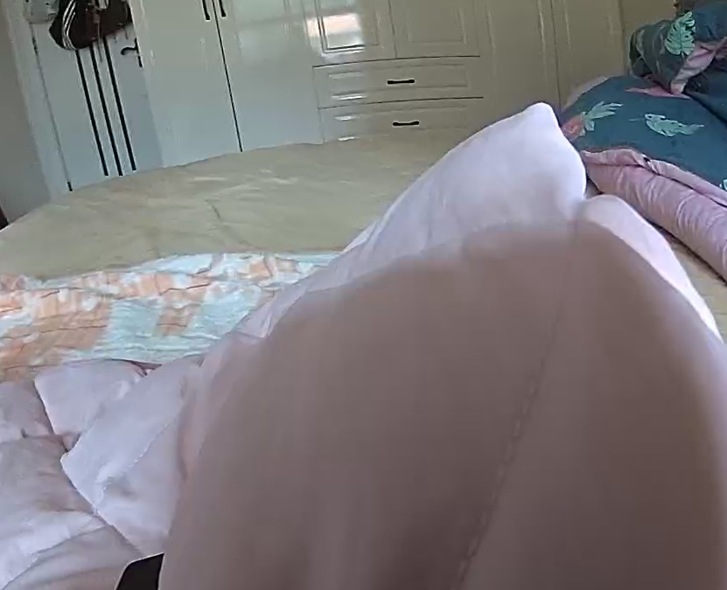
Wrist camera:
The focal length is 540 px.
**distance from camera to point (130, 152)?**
The camera is 118.6 inches from point (130, 152).

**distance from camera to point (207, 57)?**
The camera is 92.6 inches from point (207, 57).

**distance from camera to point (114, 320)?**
The camera is 22.8 inches from point (114, 320).

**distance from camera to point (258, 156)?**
The camera is 60.8 inches from point (258, 156).

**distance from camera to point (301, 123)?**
The camera is 99.2 inches from point (301, 123).

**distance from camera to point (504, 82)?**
The camera is 97.2 inches from point (504, 82).

